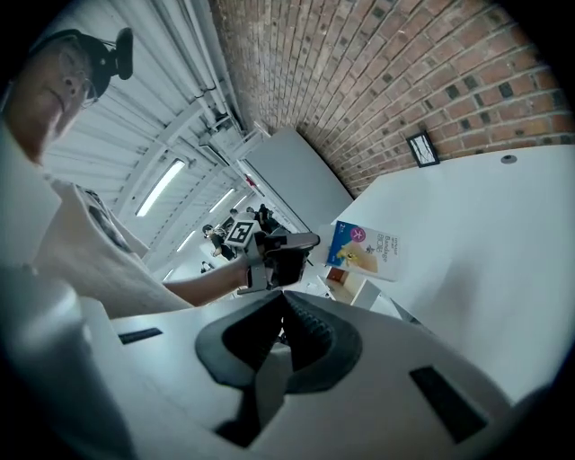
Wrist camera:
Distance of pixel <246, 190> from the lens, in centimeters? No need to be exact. Somewhere near 468 centimeters.
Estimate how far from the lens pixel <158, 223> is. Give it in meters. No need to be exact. 2.91 meters.
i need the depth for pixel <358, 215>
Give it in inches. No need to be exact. Estimated at 25 inches.
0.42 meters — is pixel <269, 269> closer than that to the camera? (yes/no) yes
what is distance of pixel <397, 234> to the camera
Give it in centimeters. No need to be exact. It's 34 centimeters away.
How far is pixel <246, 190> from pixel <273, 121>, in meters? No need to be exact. Close to 3.61 meters.
